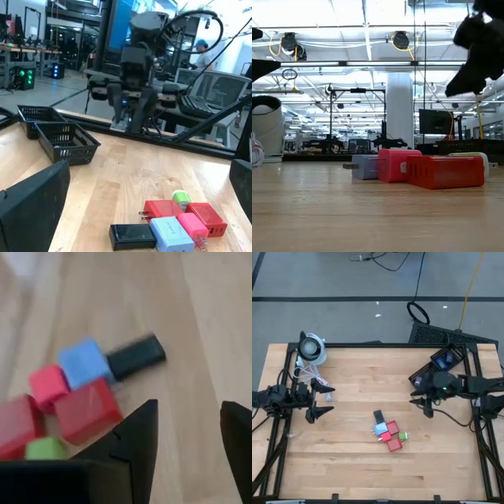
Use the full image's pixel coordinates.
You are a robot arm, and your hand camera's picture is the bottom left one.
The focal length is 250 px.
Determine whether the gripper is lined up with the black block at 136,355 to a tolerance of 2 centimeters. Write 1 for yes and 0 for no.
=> 0
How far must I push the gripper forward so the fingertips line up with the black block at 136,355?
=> 169 millimeters
